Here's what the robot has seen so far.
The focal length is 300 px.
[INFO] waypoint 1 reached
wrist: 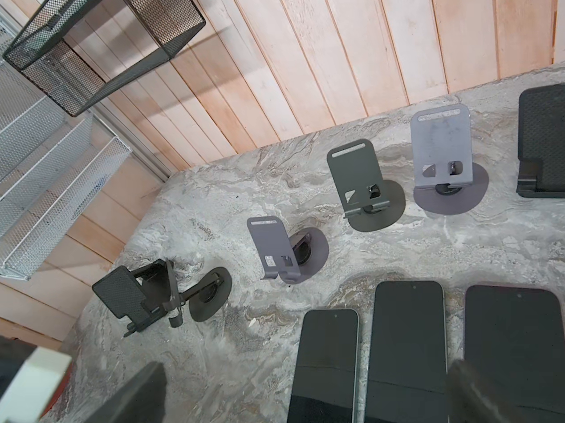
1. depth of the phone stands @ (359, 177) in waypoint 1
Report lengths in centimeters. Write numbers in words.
Thirty-six centimetres.
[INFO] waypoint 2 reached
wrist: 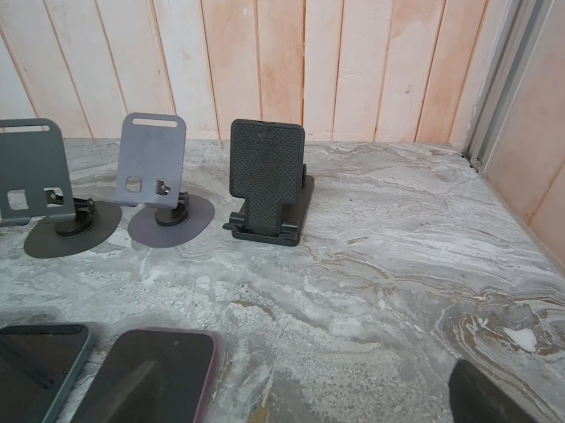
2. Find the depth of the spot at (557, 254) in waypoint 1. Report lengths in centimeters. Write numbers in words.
Twenty-six centimetres.
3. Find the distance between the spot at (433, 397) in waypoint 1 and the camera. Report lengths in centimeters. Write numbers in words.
Twenty-five centimetres.
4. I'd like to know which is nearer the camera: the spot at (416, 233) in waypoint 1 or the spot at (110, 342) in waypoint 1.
The spot at (416, 233) in waypoint 1.
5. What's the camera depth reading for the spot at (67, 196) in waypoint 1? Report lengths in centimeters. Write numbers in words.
Sixty-six centimetres.
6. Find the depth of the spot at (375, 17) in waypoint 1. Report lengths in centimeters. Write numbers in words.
Forty-four centimetres.
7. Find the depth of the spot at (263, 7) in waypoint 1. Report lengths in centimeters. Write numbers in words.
Fifty centimetres.
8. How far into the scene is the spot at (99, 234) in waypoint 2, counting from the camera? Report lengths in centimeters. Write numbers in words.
Thirty-two centimetres.
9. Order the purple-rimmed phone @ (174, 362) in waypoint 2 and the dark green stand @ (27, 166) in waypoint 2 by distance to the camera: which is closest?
The purple-rimmed phone.
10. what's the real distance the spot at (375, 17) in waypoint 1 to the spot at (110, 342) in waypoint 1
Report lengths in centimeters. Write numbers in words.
Sixty-eight centimetres.
